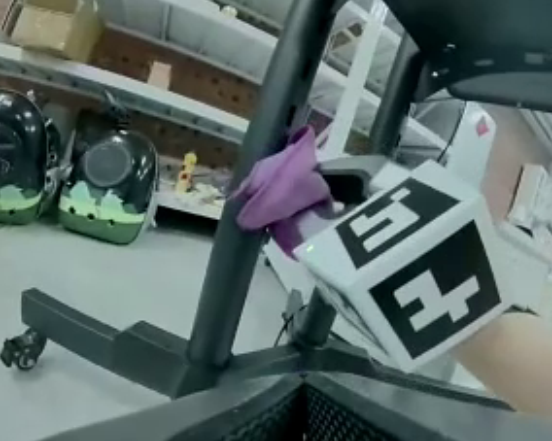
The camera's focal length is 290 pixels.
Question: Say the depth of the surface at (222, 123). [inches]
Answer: 50.0in

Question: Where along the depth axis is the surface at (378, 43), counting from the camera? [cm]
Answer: 161.4cm

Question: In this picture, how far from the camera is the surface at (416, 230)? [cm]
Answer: 10.5cm

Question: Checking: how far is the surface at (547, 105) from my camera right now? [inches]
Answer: 13.0in

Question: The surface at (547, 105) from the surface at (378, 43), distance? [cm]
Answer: 159.7cm

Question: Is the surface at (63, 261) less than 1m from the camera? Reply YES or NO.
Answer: YES

